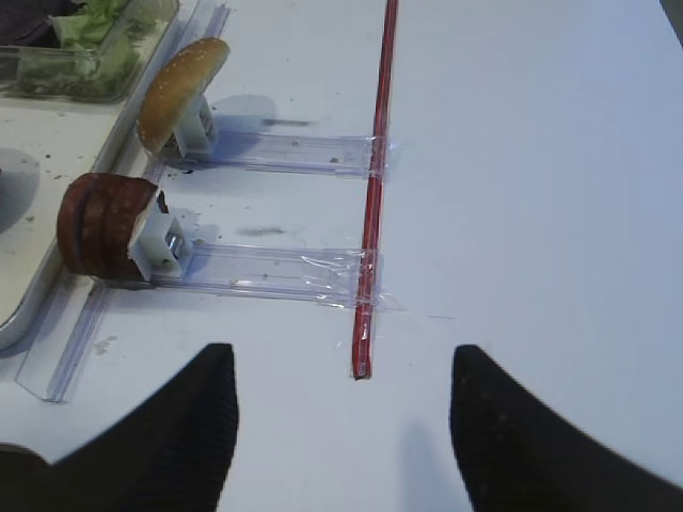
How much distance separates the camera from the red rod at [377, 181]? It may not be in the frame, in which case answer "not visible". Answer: 0.385 meters
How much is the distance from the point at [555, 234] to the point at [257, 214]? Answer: 0.205 meters
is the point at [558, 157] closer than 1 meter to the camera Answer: yes
